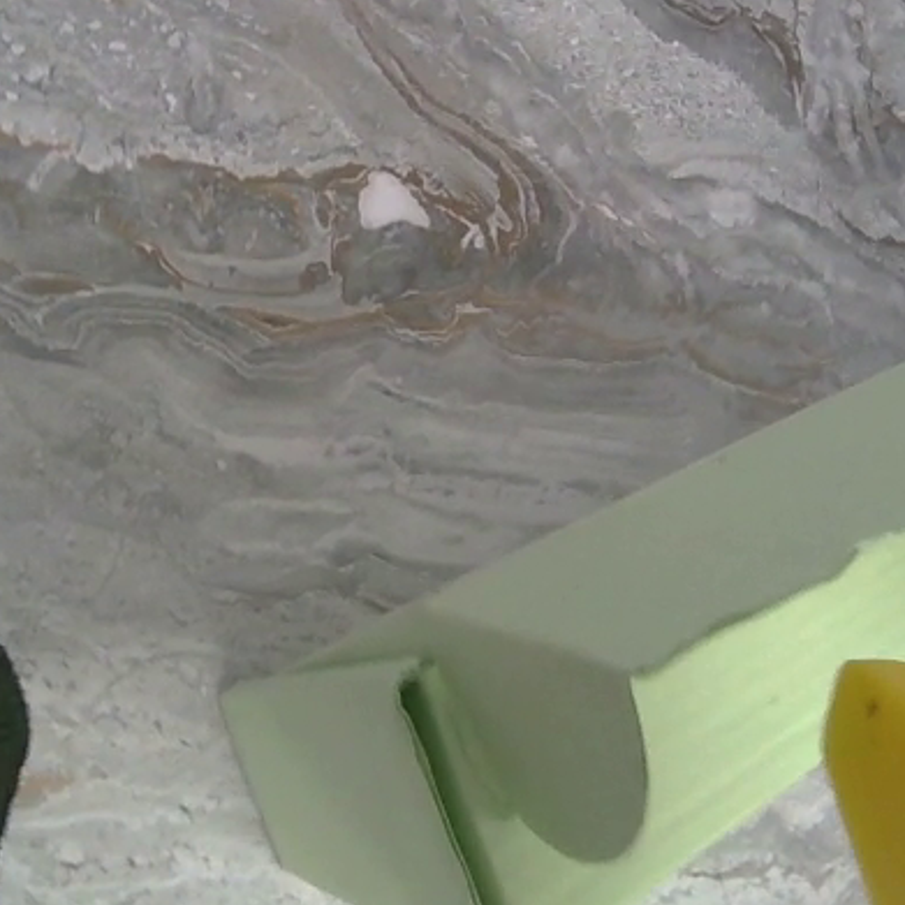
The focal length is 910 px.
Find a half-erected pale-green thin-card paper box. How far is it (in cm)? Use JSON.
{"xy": [533, 739], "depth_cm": 10.6}
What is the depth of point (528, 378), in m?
0.260
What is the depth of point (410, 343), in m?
0.247
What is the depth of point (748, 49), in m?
0.347
